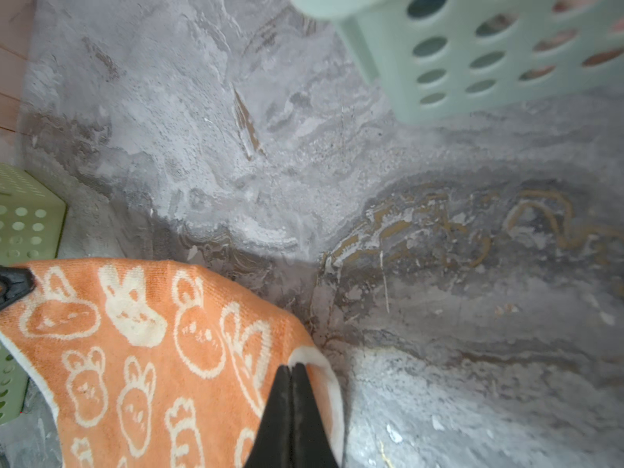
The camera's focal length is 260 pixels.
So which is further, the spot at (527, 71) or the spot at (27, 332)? The spot at (27, 332)
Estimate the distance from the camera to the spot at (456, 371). 11.4 centimetres
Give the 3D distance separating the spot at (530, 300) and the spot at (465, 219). 3.5 centimetres
